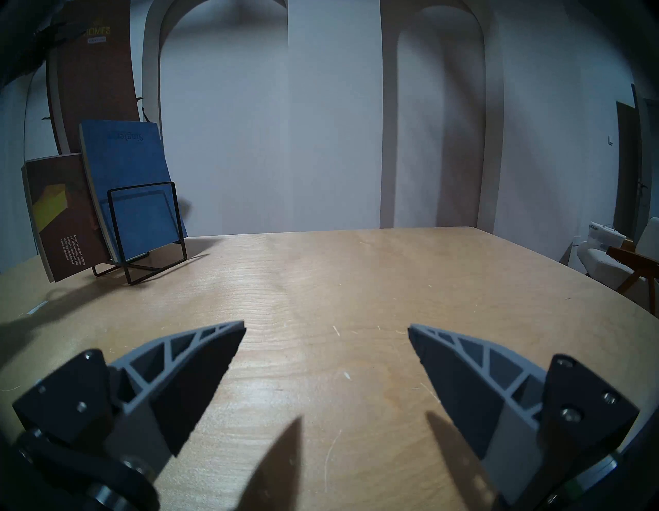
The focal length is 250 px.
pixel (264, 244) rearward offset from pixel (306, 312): 0.25 m
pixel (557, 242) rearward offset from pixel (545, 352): 1.45 m
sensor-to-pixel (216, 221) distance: 1.56 m
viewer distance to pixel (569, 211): 1.57 m
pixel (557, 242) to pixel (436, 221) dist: 1.00 m
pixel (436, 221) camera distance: 1.71 m
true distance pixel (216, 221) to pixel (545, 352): 1.66 m
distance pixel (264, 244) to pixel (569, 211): 2.24 m
